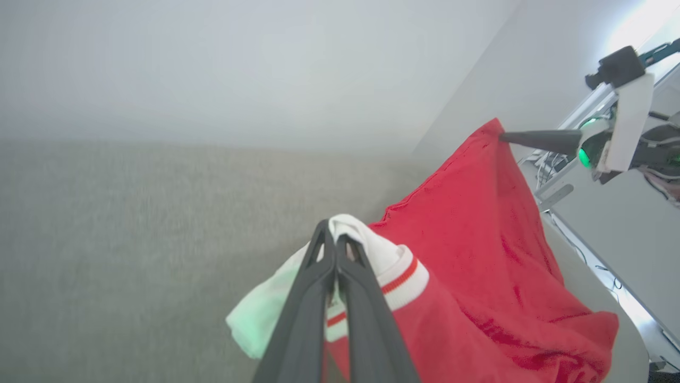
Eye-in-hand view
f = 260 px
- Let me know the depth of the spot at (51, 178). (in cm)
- 19.5 cm
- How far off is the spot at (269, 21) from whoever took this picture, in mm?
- 360 mm
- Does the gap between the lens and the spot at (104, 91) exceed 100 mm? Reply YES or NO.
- YES
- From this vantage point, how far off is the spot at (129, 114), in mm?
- 371 mm
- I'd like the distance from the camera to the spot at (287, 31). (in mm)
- 379 mm
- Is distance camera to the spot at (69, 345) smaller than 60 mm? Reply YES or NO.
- NO
